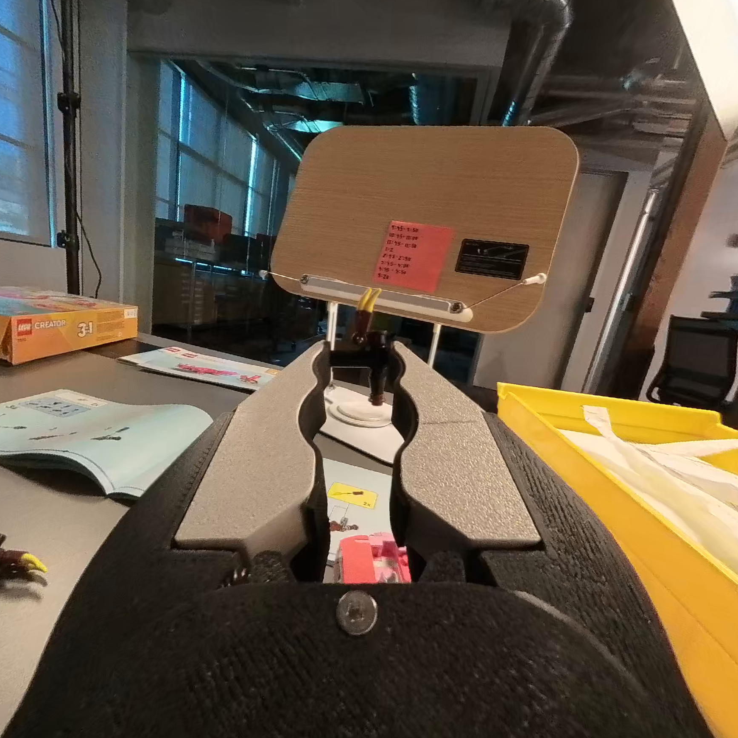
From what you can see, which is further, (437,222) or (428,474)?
(437,222)

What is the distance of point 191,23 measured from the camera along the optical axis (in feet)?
8.690

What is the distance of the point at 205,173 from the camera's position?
435.4 centimetres

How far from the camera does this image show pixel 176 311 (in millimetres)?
3611

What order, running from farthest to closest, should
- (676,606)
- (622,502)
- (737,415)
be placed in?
(737,415) > (622,502) > (676,606)

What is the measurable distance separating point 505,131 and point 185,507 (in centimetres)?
48.1

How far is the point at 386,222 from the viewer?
0.424 m

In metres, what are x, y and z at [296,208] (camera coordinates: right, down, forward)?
(-0.100, -0.217, 0.468)

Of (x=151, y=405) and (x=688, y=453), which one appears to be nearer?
(x=688, y=453)

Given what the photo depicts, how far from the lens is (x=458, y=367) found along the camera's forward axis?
425.7cm

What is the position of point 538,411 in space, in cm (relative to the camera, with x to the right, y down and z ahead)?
(16.9, 4.3, 34.6)

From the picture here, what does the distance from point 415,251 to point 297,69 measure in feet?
12.375

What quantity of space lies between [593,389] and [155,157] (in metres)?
5.205

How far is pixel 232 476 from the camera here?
0.075 meters

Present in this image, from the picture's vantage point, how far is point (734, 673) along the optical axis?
0.354 ft

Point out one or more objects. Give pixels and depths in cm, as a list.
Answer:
- counter (41, 519): 19.8 cm
- small dark brick assembly (363, 351): 13.7 cm
- printed instruction sheet (350, 497): 28.0 cm
- pink-red brick model (372, 558): 17.5 cm

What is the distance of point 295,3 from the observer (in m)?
2.474

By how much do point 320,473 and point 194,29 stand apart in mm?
3924
